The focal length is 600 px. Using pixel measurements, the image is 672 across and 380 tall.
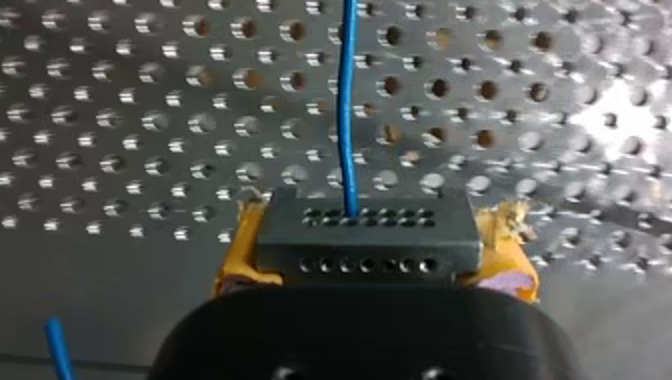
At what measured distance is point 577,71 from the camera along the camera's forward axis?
0.781ft

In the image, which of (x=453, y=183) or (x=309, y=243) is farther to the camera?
(x=453, y=183)

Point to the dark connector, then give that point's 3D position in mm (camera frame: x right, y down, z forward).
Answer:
[365, 237], at (6, 9, 114)

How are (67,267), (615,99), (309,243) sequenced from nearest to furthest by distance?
(309,243) → (615,99) → (67,267)

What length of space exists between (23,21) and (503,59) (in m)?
0.201

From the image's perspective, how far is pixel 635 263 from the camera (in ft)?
0.831

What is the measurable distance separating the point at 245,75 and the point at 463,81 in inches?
3.60

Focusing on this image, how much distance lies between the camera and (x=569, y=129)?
0.800 feet

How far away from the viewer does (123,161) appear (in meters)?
0.271

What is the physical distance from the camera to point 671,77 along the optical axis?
23.4 centimetres

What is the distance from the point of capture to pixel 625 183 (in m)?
0.246

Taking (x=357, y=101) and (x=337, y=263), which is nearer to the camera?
(x=337, y=263)

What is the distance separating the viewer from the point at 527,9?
0.235m

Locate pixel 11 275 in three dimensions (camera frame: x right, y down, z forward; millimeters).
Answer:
(-152, 40, 289)

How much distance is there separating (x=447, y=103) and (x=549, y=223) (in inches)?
2.69

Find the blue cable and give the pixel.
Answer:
(347, 71)

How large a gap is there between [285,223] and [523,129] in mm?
157

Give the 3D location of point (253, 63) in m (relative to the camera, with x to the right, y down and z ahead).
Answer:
(-0.035, -0.053, 0.253)

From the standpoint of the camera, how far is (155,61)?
257mm
